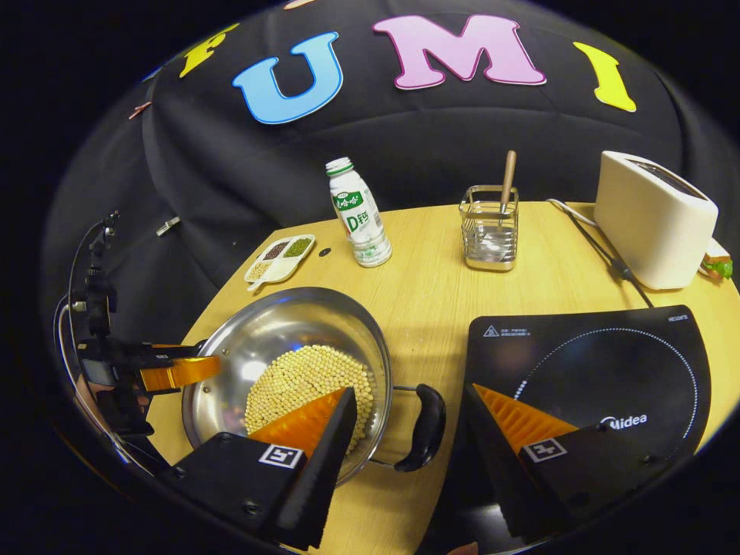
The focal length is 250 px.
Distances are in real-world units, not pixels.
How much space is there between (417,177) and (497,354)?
0.575m

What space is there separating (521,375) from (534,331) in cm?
5.2

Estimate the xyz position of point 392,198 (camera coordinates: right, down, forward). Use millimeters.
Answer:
(60, -258, 678)

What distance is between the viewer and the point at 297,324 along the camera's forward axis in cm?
29.5

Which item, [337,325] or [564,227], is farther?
[564,227]

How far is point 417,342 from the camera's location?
284 mm

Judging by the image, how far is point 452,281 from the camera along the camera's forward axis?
0.344 m

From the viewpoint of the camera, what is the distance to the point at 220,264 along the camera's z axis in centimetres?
84.6

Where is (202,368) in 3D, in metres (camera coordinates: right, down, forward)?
(-0.212, 0.121, 0.234)

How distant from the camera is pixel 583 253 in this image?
0.927ft

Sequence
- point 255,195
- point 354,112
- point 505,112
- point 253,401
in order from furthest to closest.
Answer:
point 255,195 > point 354,112 > point 505,112 > point 253,401

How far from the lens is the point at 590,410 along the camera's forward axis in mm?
106

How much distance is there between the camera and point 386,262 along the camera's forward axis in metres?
0.438

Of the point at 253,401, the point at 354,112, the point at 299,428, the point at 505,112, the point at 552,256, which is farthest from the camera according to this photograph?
the point at 354,112

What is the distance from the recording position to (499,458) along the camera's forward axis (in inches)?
2.37

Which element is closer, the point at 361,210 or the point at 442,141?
the point at 361,210

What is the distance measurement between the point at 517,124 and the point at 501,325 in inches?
22.63

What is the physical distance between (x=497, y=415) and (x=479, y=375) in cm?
9.0

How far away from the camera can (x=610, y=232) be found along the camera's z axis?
0.823 ft

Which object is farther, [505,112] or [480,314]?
[505,112]

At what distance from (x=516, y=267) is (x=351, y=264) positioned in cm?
29.2

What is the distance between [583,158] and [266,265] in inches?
34.69

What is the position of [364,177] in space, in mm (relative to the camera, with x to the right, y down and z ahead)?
(-22, -319, 650)
